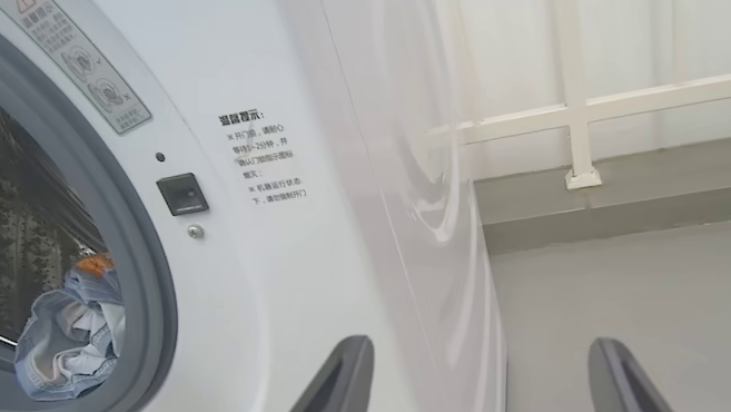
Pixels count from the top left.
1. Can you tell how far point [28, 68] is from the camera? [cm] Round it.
32
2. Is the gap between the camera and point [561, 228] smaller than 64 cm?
no
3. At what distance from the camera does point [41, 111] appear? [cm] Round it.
33
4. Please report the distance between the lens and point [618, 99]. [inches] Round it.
45
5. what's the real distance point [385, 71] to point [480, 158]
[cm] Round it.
95
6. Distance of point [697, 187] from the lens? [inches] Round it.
40
